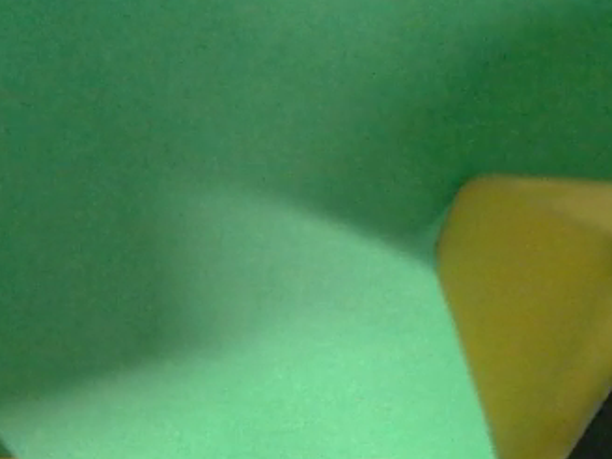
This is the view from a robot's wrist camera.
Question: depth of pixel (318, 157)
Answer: 10.0 centimetres.

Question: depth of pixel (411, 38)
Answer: 10.4 centimetres.

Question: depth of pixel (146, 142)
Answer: 8.5 centimetres.

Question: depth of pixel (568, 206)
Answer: 9.0 centimetres.

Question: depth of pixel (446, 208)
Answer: 11.6 centimetres.

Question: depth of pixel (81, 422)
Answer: 8.9 centimetres.

